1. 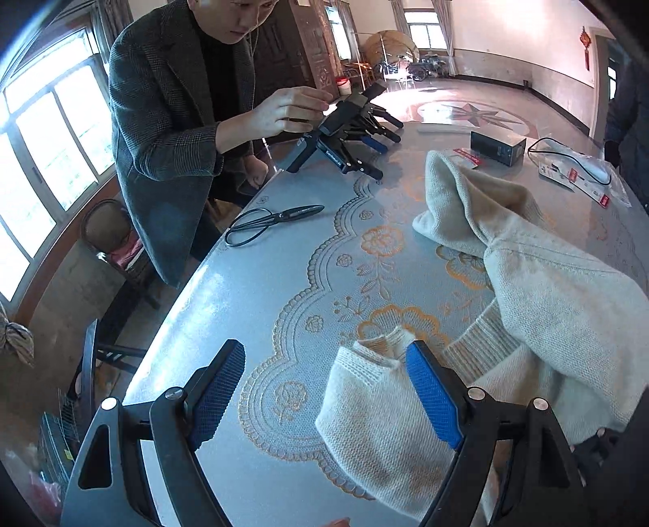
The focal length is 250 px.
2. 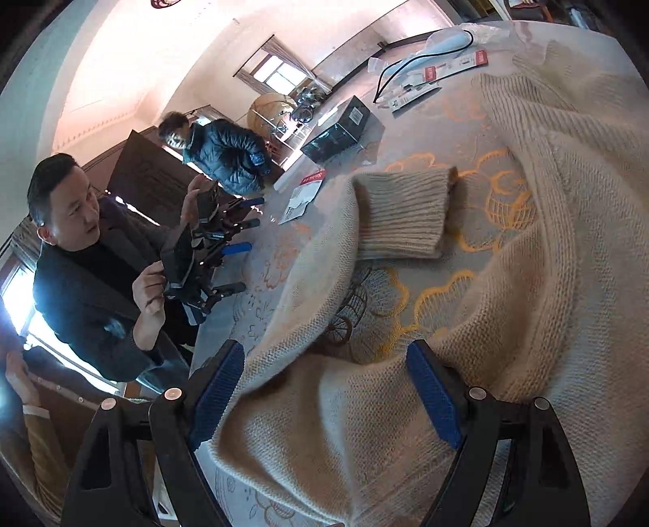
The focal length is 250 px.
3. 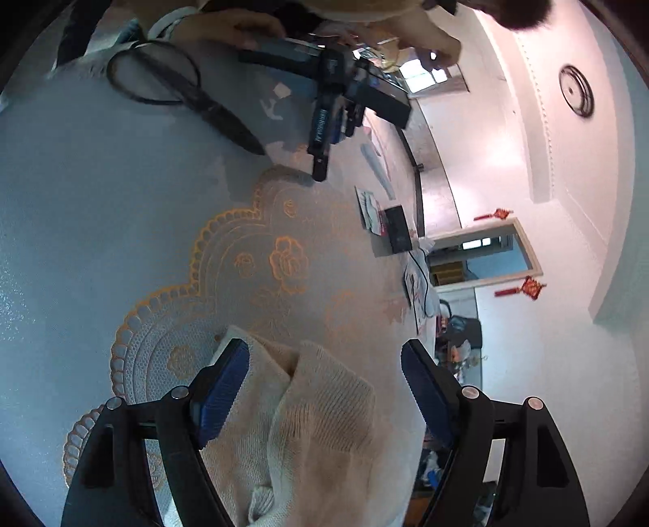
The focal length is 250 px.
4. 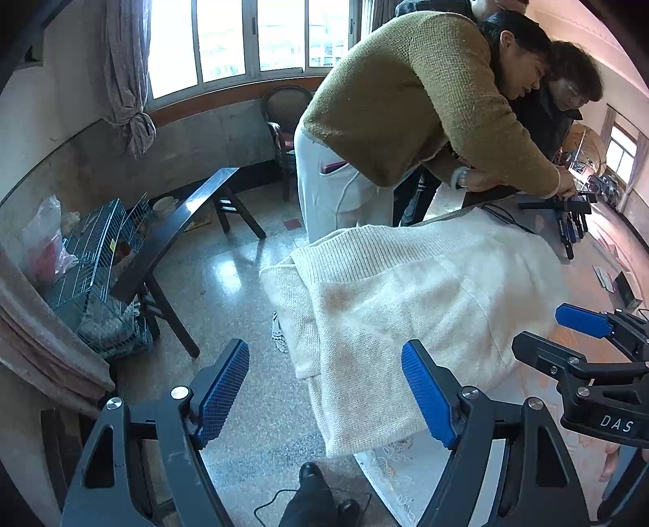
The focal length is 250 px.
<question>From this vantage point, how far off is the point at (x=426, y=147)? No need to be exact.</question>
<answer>525 mm</answer>
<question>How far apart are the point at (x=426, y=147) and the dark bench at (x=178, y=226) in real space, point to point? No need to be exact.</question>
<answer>1004 mm</answer>
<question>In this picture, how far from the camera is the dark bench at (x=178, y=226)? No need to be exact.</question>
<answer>958 mm</answer>
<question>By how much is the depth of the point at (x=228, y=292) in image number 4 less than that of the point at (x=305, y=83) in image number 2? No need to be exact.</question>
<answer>3749 mm</answer>
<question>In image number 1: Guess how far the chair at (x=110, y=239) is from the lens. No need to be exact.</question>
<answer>1422 mm</answer>
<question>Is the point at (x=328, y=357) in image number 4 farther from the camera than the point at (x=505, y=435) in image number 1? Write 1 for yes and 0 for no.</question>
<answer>1</answer>
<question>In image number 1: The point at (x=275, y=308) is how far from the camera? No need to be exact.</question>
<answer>283 mm</answer>
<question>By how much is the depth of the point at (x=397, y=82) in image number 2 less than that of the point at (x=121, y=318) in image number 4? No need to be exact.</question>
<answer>584 mm</answer>
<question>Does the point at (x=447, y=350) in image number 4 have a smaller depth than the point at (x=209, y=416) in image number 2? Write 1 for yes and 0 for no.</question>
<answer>0</answer>
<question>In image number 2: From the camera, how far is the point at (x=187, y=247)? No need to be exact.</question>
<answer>363 mm</answer>
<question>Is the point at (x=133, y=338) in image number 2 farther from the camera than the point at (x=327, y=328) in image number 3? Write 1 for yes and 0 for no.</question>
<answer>1</answer>
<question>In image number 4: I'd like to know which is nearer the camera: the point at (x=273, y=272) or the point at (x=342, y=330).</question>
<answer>The point at (x=342, y=330)</answer>
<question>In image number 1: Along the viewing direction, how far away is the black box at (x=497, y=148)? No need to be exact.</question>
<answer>362 mm</answer>
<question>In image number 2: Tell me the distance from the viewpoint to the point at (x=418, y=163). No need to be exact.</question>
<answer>210 mm</answer>
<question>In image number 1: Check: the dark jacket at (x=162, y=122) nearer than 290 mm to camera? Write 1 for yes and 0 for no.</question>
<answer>0</answer>
